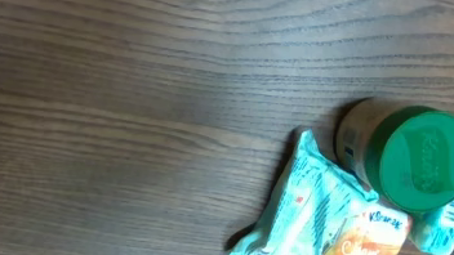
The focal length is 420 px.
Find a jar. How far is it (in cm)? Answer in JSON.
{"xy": [406, 148], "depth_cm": 25.4}
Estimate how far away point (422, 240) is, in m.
0.322
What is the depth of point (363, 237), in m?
0.331
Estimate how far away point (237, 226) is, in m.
0.346
